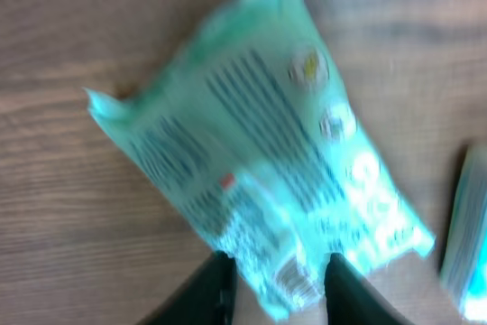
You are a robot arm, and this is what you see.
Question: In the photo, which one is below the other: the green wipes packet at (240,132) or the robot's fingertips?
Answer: the robot's fingertips

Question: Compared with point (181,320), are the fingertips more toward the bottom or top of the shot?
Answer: top

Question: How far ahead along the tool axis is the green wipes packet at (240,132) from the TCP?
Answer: 16 millimetres

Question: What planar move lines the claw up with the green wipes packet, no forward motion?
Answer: 10 millimetres to the left; 40 millimetres up

